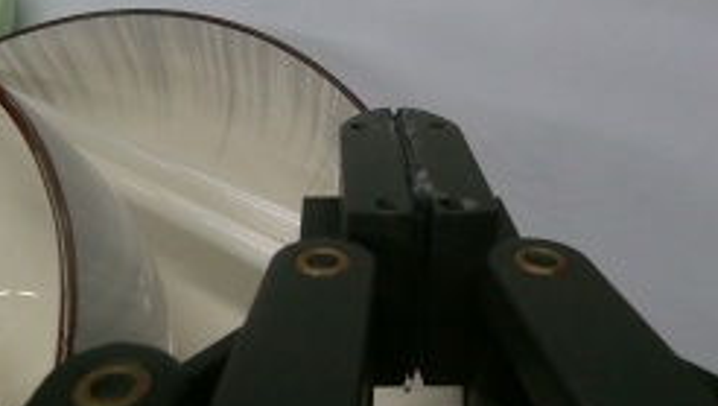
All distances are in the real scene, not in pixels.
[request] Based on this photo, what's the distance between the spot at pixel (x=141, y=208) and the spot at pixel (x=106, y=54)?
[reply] 40 mm.
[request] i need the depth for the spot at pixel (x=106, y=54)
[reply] 160 mm.
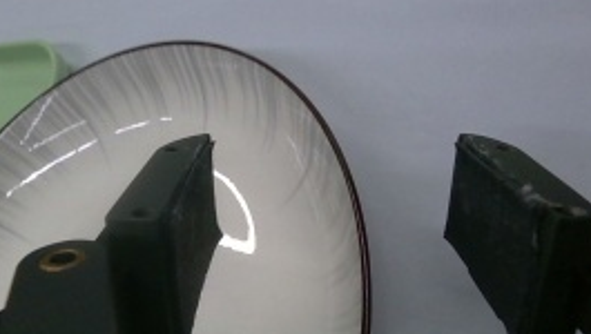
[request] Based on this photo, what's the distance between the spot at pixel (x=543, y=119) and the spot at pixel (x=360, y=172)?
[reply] 53 mm.
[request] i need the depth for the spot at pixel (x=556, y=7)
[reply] 143 mm.
